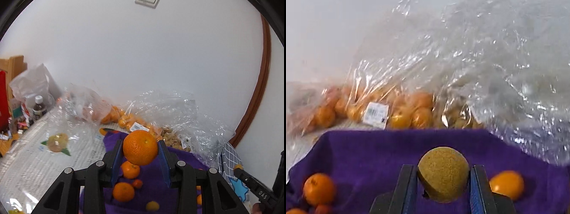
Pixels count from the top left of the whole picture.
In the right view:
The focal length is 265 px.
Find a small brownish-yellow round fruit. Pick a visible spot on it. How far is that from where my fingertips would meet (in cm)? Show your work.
Where the fingertips would meet: pixel (445, 178), depth ≈ 12.9 cm
Small brownish-yellow round fruit: pixel (443, 174), depth ≈ 10.9 cm
Ahead = object depth − fingertip depth = 10.9 − 12.9 = -2.0 cm
Right of the fingertips ≈ -0.1 cm
Down from the fingertips ≈ -0.8 cm
Straight-line distance = √(ahead² + right² + down²) = √((-2.0)² + (-0.1)² + (-0.8)²) = 2.2 cm
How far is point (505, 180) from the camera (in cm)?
25.0
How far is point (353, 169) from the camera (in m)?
0.350
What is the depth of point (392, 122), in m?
0.399
